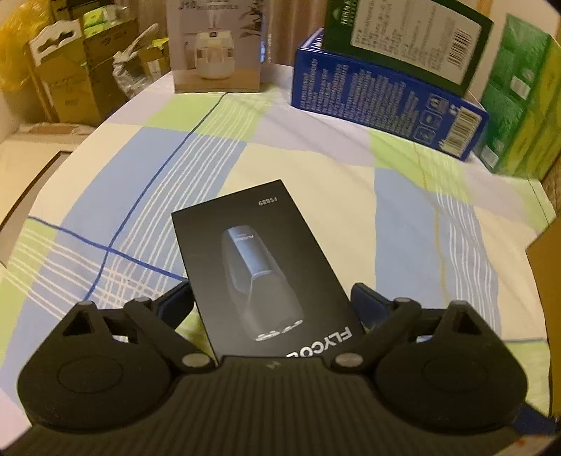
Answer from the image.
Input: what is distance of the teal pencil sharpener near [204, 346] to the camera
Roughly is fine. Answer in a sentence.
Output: I'd need a view that shows the teal pencil sharpener, and this one doesn't.
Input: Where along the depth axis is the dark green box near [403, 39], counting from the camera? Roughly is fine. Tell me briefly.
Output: 223 mm or so.
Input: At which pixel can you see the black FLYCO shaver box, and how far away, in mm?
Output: [259, 267], 137 mm
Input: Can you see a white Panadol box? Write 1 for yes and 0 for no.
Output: 0
